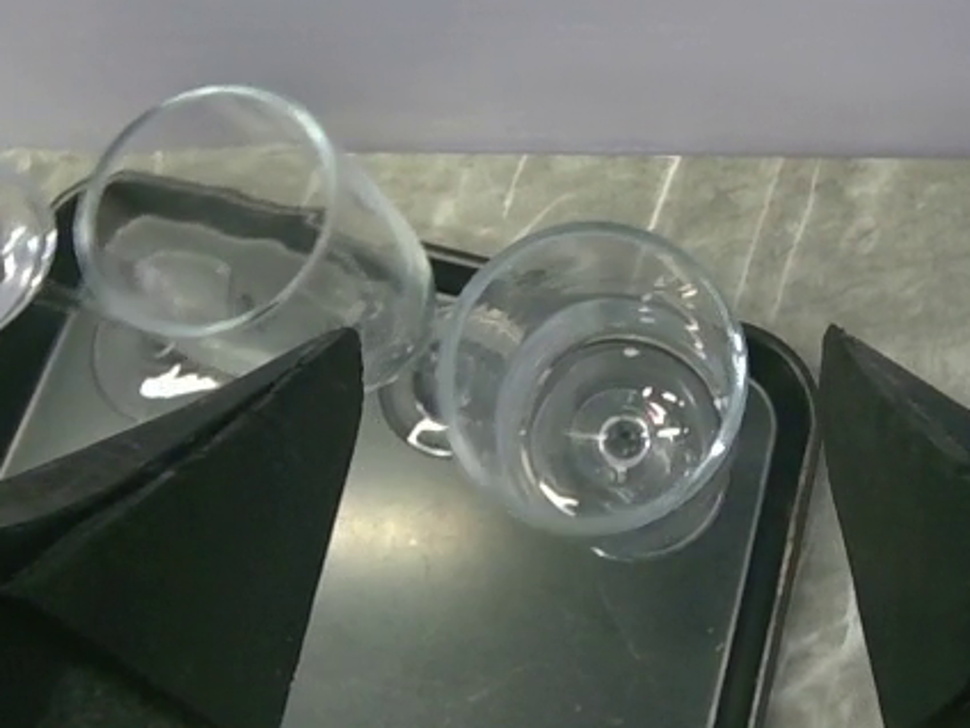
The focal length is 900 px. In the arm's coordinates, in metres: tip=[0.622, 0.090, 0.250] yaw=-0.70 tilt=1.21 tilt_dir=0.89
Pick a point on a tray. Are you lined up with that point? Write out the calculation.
Tray: pixel (486, 660)
Where the gripper would land if lowered vertically: (619, 430)
Offset right in the picture ≈ -0.059 m
Offset up in the picture ≈ -0.071 m
Picture right, in the arm's axes = (cos(yaw), sin(yaw)) = (cos(-0.70), sin(-0.70)) = (0.765, -0.644)
Picture up, in the arm's axes = (-sin(yaw), cos(yaw)) = (0.644, 0.765)
Move = offset right × picture right + offset up × picture up = -0.059 × (0.765, -0.644) + (-0.071) × (0.644, 0.765) = (-0.091, -0.016) m
Target = tip + move = (0.622, 0.090) + (-0.091, -0.016) = (0.531, 0.074) m
Distance to move = √((-0.091)² + (-0.016)²) = 0.092 m
Lined up (within 0.02 m)? 0.092 ≥ 0.02, so no
